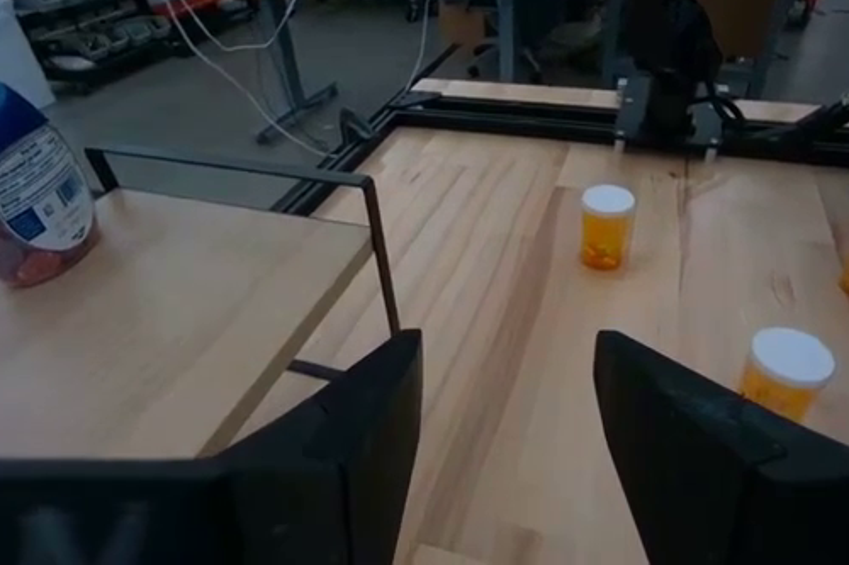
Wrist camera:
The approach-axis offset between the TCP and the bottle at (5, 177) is 0.153 m.
